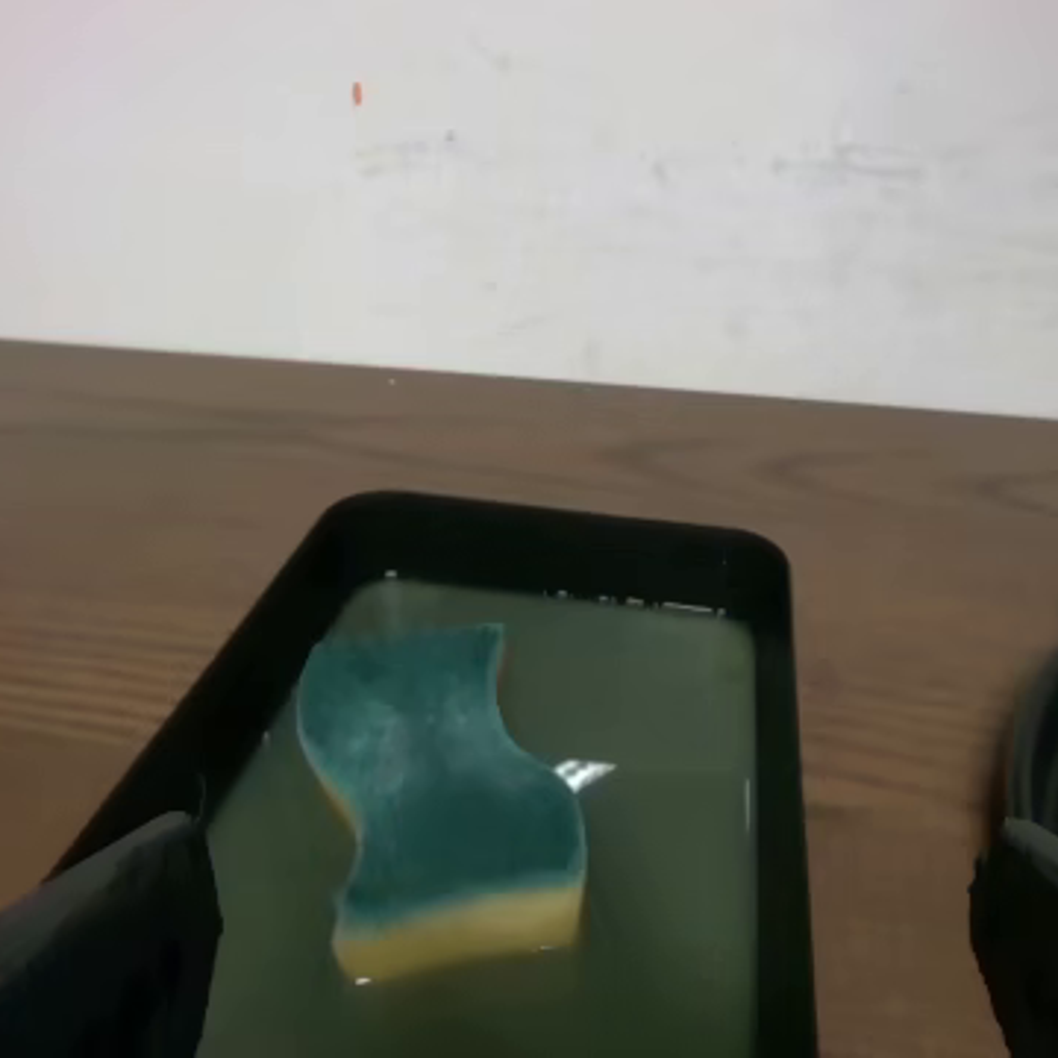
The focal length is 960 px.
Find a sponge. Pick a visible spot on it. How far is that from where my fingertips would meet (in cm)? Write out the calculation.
Where the fingertips would meet: at (589, 870), depth ≈ 9.5 cm
Sponge: at (462, 891), depth ≈ 24.7 cm
Ahead = object depth - fingertip depth = 24.7 - 9.5 = 15.2 cm
Right of the fingertips ≈ -3.5 cm
Down from the fingertips ≈ 6.0 cm
Total distance = √(ahead² + right² + down²) = √(15.2² + (-3.5)² + 6.0²) = 16.7 cm
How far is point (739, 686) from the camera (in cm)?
36.1
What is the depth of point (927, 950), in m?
0.272
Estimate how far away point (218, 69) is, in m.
0.520
